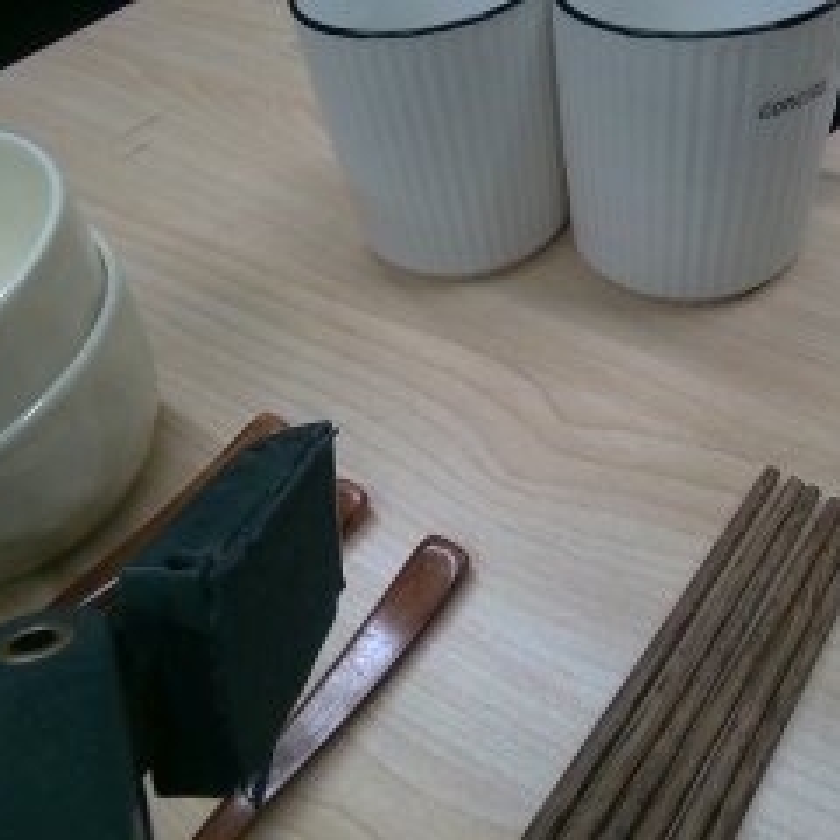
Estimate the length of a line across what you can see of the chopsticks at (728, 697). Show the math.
Real span ≈ 3.5 cm
Opposite edges: (648, 644), (779, 731)
Span in the image = √((779 - 648)² + (731 - 644)²) = 157 px
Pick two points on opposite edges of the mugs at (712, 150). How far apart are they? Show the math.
Real span ≈ 7.8 cm
Opposite edges: (565, 150), (820, 150)
Span in the image = 820 - 565 = 255 px
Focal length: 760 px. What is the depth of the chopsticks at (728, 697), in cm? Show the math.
Depth = focal length × real span / span in the image = 760 × 3.5 / 157 = 16.9 cm
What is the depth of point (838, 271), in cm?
26.9
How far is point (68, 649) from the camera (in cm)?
6.2
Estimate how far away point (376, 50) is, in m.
0.216
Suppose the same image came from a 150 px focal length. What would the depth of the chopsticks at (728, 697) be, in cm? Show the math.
Depth = focal length × real span / span in the image = 150 × 3.5 / 157 = 3.3 cm
